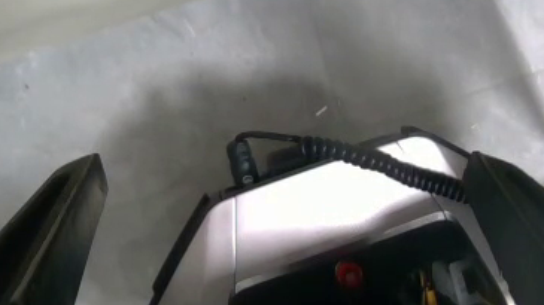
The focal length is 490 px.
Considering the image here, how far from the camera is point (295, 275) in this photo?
1.636 feet

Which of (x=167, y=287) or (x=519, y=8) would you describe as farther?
(x=519, y=8)

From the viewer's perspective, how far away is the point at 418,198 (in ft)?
1.636

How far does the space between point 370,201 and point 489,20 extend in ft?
1.178

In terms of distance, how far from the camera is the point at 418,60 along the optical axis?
2.223 feet

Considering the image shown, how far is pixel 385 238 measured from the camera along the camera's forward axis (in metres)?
0.508

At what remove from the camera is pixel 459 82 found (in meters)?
0.694

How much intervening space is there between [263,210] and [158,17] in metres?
0.291

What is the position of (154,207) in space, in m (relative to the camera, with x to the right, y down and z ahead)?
(-0.157, 0.074, 0.639)

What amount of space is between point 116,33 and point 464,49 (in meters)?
0.460

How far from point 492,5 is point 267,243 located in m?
0.464

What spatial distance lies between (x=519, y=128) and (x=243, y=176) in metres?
0.453

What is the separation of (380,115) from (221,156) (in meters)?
0.225

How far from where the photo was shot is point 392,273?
1.713 feet

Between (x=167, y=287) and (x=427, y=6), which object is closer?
(x=167, y=287)

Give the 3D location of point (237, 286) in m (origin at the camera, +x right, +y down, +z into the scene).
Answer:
(-0.035, 0.138, 0.490)

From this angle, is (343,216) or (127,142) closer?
(343,216)

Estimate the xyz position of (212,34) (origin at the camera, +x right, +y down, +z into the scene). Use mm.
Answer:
(-76, -147, 625)

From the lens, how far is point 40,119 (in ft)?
1.965

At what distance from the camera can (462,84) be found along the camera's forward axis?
696 mm

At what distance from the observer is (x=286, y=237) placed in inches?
19.27
